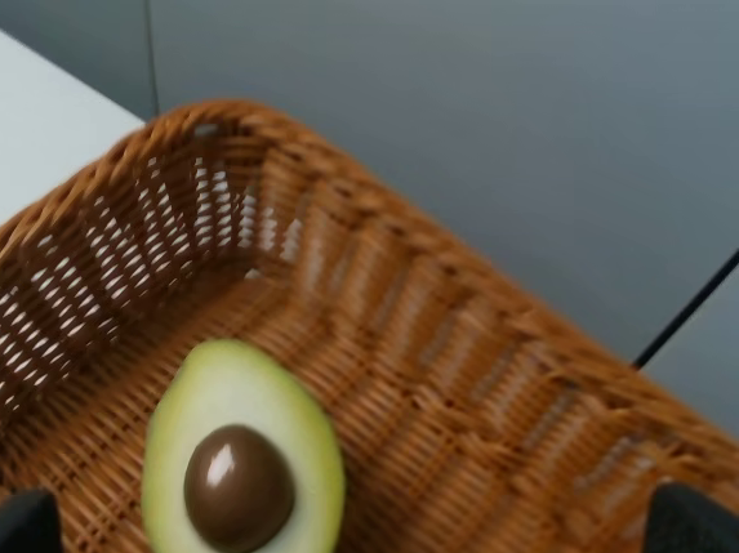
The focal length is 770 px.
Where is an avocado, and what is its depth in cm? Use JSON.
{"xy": [244, 476], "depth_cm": 22.9}
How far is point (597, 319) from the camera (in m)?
0.50
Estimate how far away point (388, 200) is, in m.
0.29
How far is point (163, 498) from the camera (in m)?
0.24
